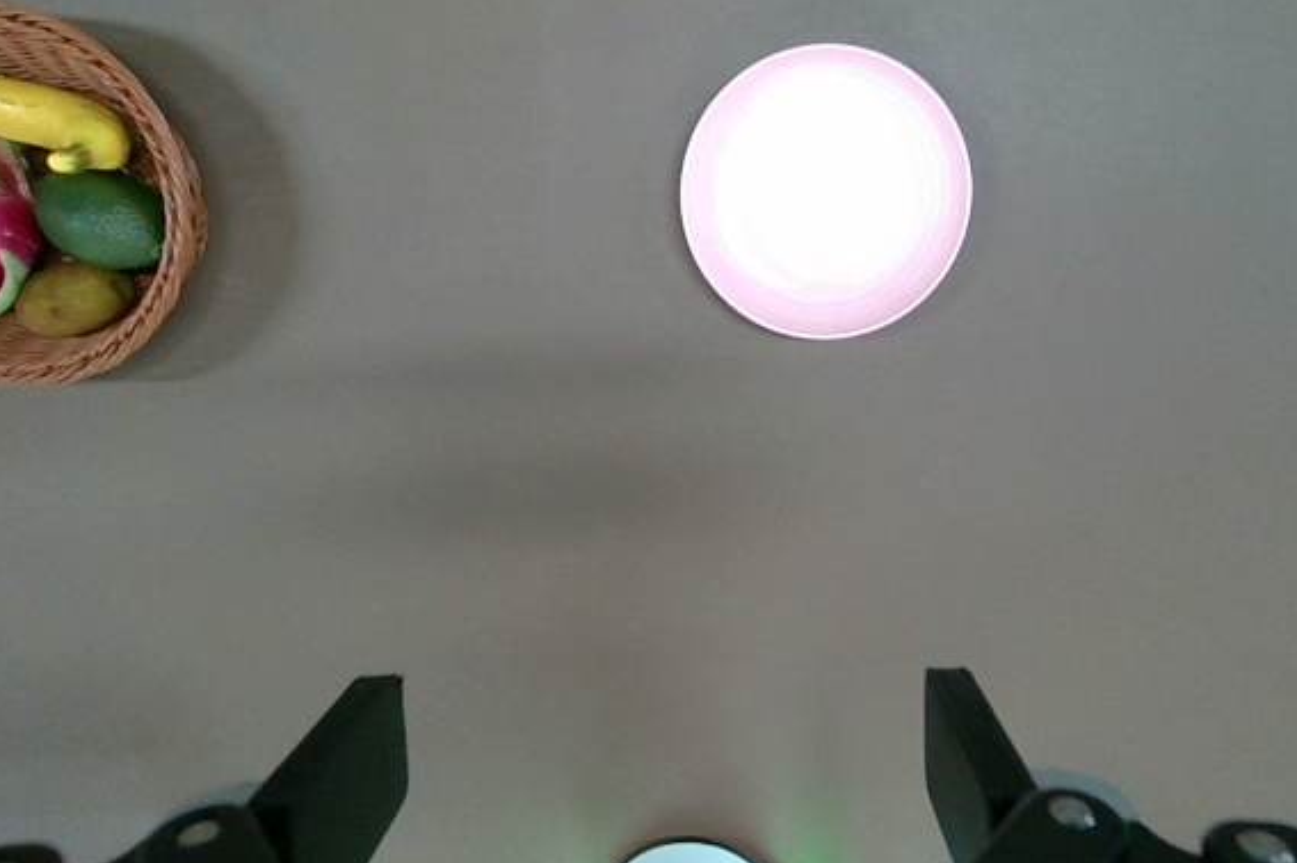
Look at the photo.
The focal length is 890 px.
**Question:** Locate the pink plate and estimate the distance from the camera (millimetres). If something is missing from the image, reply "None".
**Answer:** column 830, row 188, 619 mm

